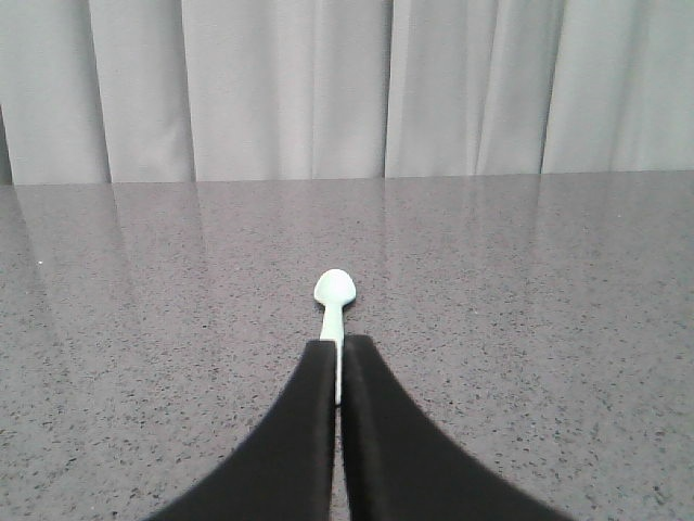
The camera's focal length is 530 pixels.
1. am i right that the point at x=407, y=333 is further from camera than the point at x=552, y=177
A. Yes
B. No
B. No
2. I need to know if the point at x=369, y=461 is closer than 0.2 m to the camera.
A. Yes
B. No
A. Yes
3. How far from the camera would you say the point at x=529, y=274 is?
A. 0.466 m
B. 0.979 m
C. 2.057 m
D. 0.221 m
A. 0.466 m
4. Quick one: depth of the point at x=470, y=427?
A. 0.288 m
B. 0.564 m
A. 0.288 m
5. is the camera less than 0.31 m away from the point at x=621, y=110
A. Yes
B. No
B. No
